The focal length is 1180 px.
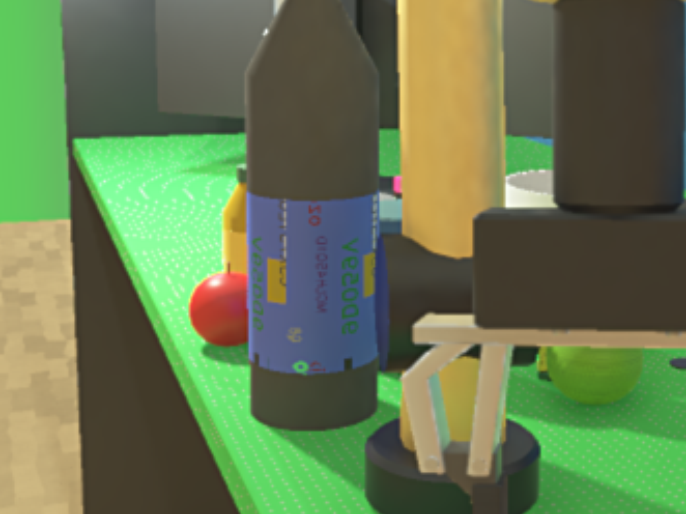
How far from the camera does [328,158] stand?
758mm

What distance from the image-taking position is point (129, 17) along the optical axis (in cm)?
213.5

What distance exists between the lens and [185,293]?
3.748 feet

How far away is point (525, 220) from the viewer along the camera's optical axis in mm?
350

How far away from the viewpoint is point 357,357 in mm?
799

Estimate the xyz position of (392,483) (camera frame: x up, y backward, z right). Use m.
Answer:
(-0.124, -0.656, 0.028)

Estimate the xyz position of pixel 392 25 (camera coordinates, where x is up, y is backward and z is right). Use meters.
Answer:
(0.309, -1.576, 0.066)

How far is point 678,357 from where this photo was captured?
36.67 inches

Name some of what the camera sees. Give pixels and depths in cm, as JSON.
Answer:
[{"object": "bottle", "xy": [311, 210], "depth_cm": 76.4}]

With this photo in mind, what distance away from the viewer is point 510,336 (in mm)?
363

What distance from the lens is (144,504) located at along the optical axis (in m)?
2.348
